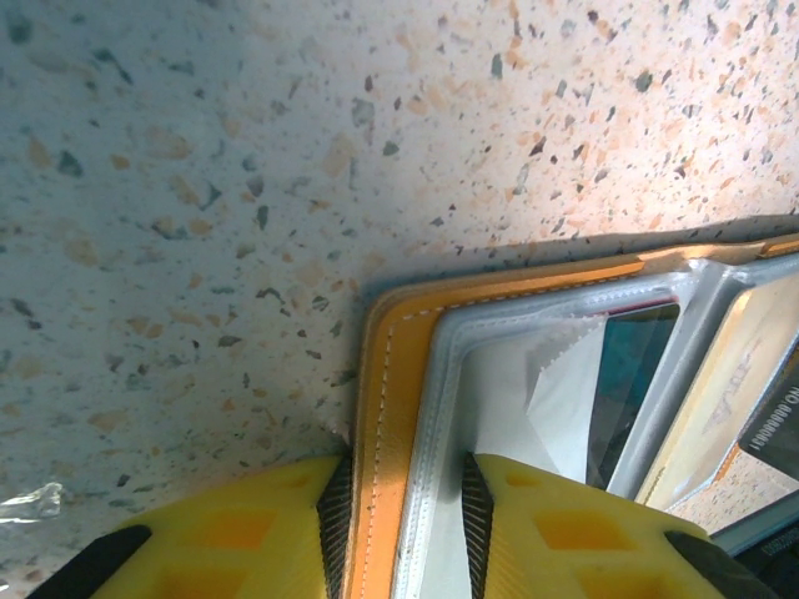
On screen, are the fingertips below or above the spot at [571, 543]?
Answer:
above
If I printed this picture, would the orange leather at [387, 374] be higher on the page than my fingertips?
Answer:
yes
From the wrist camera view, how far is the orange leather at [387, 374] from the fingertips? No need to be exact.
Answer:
3 cm
